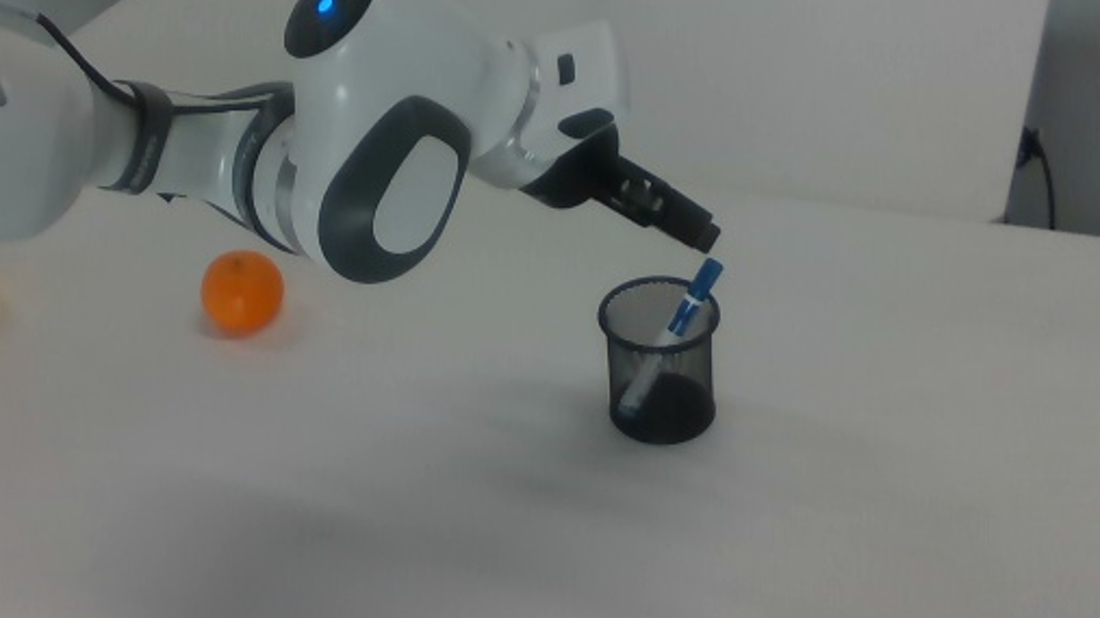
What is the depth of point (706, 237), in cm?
91.7
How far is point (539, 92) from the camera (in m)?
0.797
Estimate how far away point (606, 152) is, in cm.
85.0
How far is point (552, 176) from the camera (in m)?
0.837
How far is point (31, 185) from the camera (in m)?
0.610
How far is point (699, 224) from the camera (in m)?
0.882
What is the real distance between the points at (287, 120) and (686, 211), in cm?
27.2
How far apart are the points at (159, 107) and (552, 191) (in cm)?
25.7
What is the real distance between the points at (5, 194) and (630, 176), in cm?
42.2
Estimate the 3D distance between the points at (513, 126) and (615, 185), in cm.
10.8
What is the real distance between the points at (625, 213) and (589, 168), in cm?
6.4
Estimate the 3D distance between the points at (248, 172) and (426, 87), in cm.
12.4
